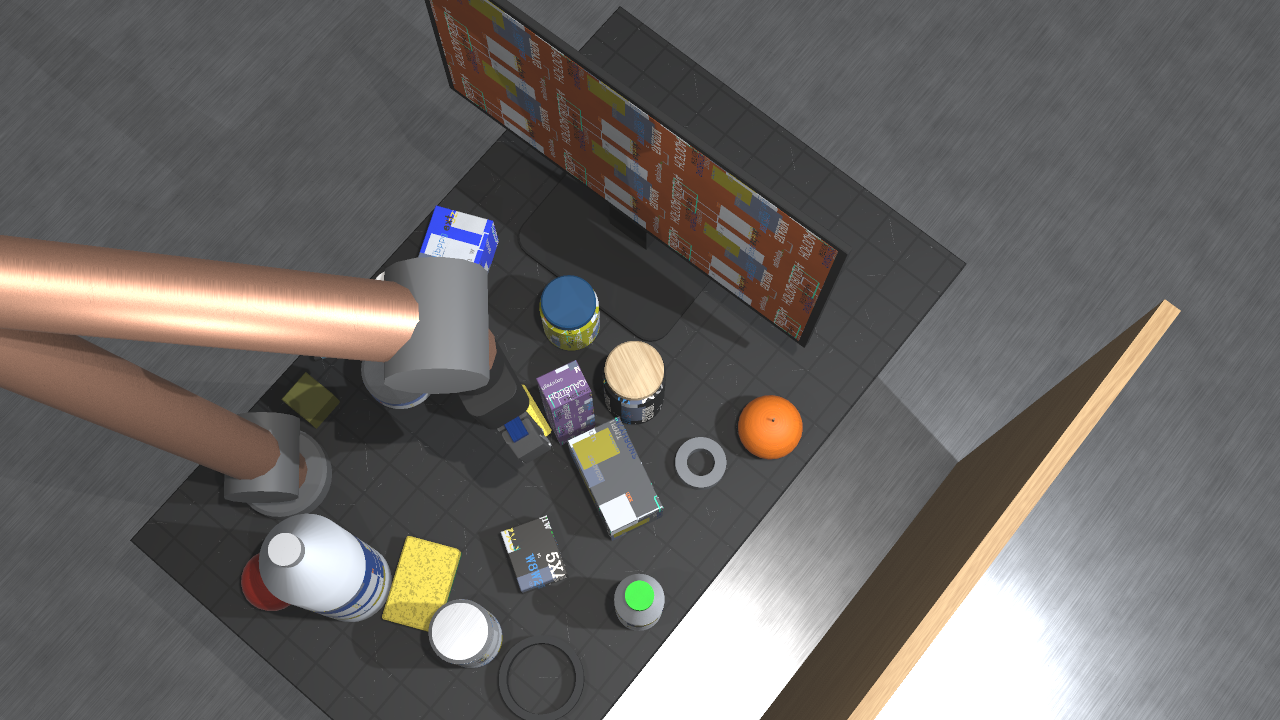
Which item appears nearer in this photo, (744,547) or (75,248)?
(75,248)

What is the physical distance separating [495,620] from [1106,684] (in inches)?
47.39

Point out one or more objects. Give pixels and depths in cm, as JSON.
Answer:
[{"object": "jar", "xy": [634, 382], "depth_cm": 146.4}]

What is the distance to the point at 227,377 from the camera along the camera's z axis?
2344 mm

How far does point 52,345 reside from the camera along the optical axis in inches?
39.91

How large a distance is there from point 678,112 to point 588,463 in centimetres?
47.1

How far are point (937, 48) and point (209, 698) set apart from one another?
1.70 m

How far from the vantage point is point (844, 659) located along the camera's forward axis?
67.04 inches

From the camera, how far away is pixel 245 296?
919 millimetres

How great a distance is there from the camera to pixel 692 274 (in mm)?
1621

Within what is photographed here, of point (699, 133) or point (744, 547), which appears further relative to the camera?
point (744, 547)

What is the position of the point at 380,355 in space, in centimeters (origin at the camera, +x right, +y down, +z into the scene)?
(-18.7, -0.3, 98.1)

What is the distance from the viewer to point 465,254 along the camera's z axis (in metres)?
1.56

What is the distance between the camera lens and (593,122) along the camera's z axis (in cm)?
135.2

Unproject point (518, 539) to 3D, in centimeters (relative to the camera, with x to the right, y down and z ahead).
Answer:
(-13.5, 19.9, 151.0)

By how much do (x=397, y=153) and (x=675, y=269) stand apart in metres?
0.99

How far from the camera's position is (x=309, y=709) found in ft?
7.23

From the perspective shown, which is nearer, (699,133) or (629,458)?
(629,458)
